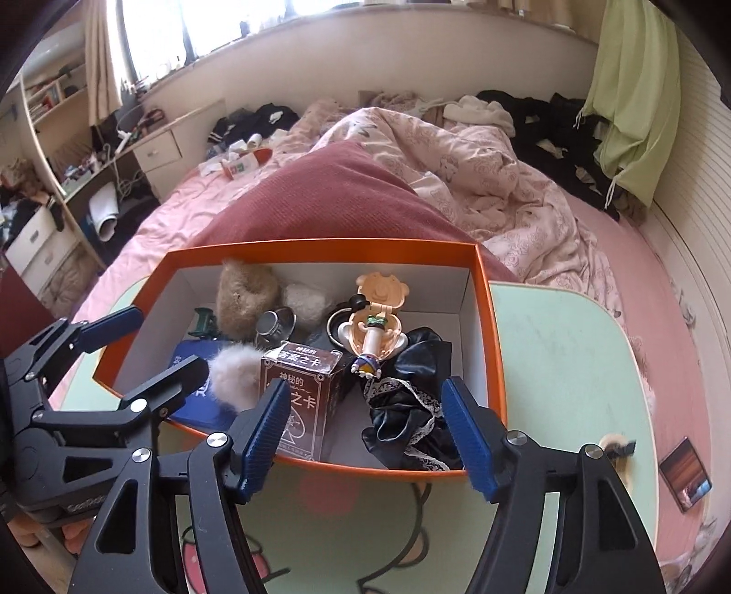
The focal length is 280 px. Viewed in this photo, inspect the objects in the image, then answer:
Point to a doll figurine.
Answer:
[377,320]

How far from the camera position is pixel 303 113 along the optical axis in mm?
1068

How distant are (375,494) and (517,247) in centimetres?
43.2

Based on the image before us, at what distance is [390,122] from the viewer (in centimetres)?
47.3

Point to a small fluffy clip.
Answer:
(617,446)

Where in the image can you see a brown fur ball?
(247, 293)

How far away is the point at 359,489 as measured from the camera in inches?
4.83

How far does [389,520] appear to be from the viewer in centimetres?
11.0

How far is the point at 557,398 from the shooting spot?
0.444ft

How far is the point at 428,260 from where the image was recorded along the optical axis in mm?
165

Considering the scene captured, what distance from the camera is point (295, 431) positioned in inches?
5.25

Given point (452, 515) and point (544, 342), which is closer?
point (452, 515)

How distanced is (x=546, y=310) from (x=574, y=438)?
0.320 ft

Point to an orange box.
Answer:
[320, 247]

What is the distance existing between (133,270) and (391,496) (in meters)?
0.983

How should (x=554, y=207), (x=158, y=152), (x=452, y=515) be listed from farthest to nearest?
(x=158, y=152) > (x=554, y=207) > (x=452, y=515)

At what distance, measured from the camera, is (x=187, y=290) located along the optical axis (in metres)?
0.211

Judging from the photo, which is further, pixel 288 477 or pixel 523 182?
pixel 523 182

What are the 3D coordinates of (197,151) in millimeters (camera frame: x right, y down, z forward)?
(-847, -818, 1117)

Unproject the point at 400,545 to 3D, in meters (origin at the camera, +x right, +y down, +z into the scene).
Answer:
(0.020, 0.115, 0.100)

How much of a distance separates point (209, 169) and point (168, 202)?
240mm

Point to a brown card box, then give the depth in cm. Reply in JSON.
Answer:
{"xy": [302, 379], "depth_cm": 13.0}
